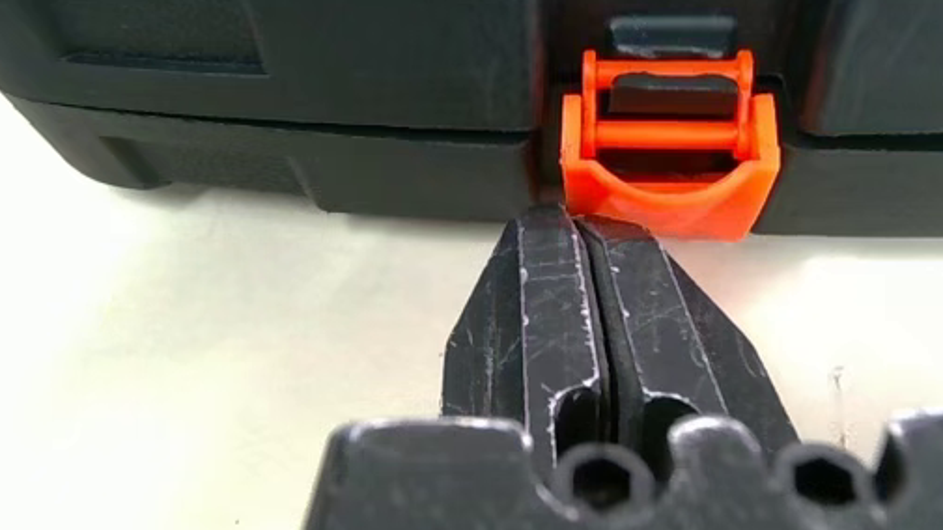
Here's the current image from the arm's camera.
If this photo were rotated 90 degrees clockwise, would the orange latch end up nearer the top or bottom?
bottom
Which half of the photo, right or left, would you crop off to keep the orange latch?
left
